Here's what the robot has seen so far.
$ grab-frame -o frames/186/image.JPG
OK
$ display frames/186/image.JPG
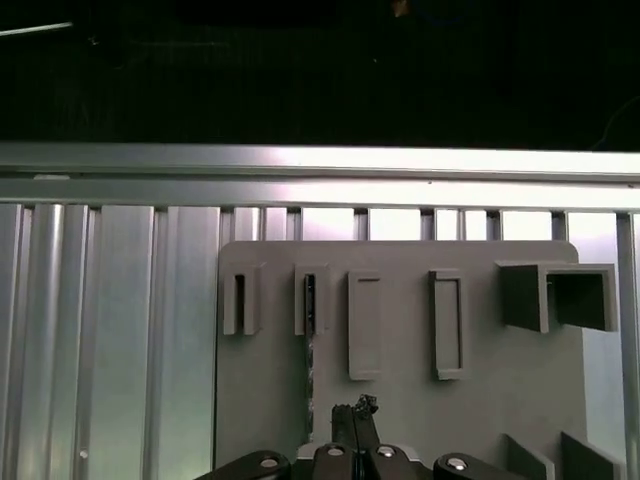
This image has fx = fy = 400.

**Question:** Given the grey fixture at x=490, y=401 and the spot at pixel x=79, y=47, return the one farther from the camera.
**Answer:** spot at pixel x=79, y=47

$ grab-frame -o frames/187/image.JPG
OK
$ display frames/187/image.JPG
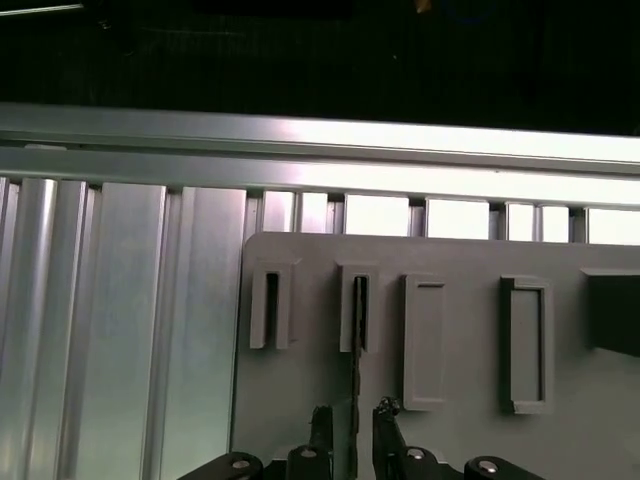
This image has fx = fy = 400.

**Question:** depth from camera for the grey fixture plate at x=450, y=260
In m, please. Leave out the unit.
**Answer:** 0.184

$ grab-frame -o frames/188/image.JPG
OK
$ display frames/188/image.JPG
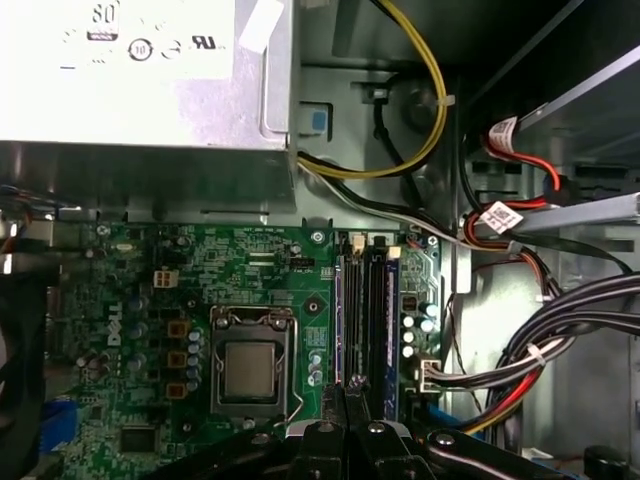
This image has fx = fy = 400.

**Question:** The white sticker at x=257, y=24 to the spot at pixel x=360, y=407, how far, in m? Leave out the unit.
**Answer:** 0.120

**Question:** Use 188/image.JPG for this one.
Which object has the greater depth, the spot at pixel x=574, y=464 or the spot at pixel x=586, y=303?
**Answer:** spot at pixel x=574, y=464

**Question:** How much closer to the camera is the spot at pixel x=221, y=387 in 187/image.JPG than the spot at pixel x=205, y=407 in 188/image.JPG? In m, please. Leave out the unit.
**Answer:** 0.057

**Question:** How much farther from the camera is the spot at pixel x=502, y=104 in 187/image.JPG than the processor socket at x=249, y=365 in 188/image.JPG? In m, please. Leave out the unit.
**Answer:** 0.771

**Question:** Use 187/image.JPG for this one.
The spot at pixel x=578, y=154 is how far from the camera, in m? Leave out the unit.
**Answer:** 0.194

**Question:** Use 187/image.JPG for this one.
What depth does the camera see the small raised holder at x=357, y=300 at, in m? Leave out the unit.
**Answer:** 0.159

